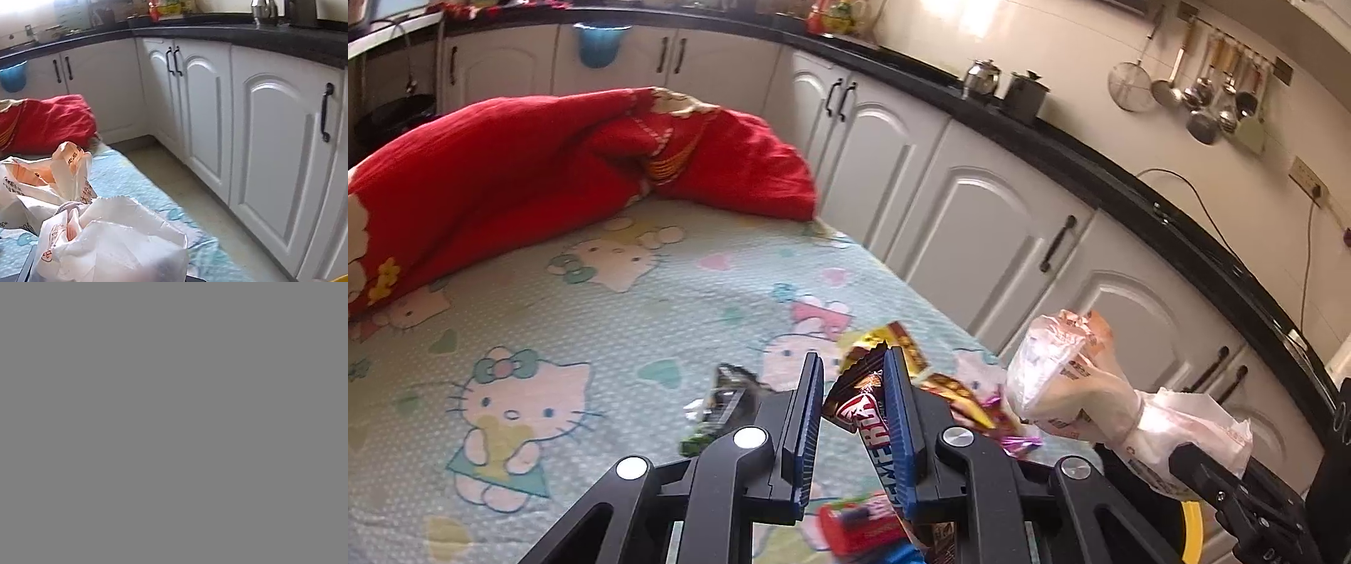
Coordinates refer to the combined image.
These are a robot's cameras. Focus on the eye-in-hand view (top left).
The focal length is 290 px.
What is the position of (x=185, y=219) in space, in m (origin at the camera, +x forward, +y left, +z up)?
(0.322, -0.014, -0.088)

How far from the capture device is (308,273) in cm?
68.3

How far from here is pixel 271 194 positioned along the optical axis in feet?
2.685

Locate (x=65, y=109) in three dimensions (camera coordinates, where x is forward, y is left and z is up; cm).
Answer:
(54.6, 21.4, 6.8)

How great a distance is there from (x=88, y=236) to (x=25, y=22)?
2.037m

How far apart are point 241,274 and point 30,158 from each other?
1.409ft

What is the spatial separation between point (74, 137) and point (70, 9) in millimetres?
1652

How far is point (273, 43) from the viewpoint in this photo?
647mm

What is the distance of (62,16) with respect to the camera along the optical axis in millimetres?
1762

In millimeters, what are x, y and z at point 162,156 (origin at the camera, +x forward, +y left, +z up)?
(1642, 66, -90)

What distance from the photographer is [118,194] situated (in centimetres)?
37.4

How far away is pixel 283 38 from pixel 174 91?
739mm

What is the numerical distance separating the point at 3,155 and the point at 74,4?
5.386ft

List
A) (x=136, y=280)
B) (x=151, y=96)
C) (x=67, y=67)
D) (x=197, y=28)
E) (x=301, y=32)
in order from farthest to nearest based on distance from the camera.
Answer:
(x=151, y=96) → (x=67, y=67) → (x=197, y=28) → (x=301, y=32) → (x=136, y=280)

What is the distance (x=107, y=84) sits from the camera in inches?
60.63

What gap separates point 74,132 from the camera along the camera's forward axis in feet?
1.635

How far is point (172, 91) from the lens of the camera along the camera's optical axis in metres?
1.322

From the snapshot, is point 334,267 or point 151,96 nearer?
point 334,267

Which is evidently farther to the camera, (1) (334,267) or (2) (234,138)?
(2) (234,138)

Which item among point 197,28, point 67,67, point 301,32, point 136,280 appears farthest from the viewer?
point 67,67

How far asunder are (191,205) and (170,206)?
3.006ft

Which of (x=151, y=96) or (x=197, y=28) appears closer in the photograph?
(x=197, y=28)

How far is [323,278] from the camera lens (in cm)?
62.6
